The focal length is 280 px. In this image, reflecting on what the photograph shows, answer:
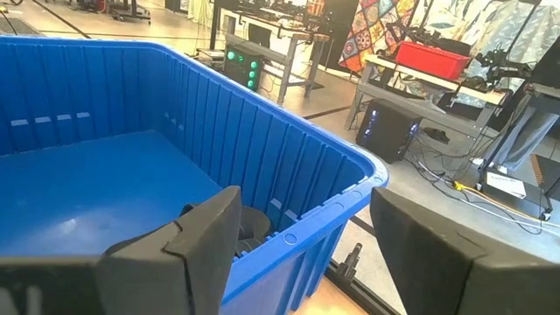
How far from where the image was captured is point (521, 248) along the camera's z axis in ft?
6.846

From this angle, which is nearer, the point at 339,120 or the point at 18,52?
the point at 18,52

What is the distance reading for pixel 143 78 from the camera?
61.2 cm

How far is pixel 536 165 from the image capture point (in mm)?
3587

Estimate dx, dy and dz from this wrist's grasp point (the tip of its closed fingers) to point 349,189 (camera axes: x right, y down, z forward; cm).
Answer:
(5.0, 1.0, 13.3)

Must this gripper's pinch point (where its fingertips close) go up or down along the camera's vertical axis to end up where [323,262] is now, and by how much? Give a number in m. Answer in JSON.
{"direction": "down", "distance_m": 0.105}

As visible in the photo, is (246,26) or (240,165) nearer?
(240,165)

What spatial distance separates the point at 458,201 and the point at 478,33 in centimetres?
333.4

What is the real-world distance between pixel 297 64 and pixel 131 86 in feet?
11.629

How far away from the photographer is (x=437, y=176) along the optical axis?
275.3 centimetres

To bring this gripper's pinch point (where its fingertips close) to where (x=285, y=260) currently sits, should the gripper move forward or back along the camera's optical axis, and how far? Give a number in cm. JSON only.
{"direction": "forward", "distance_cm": 6.8}

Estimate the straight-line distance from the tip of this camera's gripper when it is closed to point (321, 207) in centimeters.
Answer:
10.7

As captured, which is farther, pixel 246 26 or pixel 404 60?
pixel 246 26

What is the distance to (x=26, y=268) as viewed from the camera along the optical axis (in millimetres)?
35

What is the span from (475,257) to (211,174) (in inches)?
20.82

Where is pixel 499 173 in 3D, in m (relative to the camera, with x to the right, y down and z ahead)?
(2.179, 0.171, 2.763)

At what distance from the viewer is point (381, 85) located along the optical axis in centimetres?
307.6

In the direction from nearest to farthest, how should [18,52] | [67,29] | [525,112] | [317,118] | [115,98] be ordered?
[18,52] → [115,98] → [525,112] → [317,118] → [67,29]

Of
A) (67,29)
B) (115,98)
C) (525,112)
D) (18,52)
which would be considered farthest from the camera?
(67,29)

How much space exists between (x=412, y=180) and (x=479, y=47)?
322.1 centimetres

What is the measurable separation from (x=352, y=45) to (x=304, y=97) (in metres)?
2.389

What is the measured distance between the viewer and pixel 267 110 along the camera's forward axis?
0.418 m

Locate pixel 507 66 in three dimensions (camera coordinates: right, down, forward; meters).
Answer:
(2.112, -0.834, 2.584)

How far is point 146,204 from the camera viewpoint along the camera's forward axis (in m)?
0.471

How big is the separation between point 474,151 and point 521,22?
275.7cm

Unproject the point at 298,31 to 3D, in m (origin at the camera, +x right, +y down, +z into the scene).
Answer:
(0.239, -1.466, 3.323)

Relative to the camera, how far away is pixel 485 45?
14.203 feet
